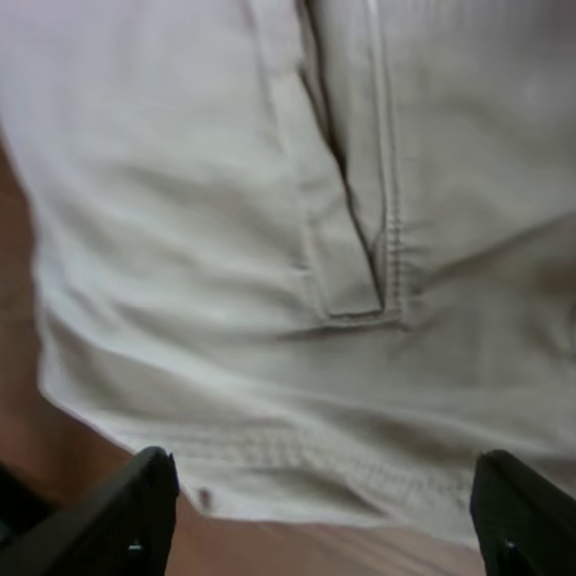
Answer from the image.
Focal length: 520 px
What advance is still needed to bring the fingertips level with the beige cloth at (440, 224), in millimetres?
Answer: Roughly 87 millimetres.
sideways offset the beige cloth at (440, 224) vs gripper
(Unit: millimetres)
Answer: 37 millimetres to the right.
